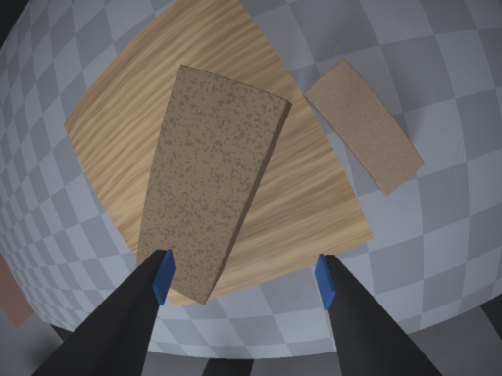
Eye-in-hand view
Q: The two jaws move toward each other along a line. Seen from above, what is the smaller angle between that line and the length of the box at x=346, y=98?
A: Roughly 44°.
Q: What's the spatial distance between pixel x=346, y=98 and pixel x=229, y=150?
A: Roughly 8.7 cm.
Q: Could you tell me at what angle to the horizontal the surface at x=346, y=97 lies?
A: Roughly 0°.
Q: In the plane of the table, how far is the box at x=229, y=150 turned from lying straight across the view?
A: Roughly 69°.
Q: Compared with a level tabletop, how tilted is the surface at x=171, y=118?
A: Roughly 0°.
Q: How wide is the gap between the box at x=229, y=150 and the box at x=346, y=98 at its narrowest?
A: Roughly 1.1 cm.
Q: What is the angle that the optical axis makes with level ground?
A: Roughly 69°.
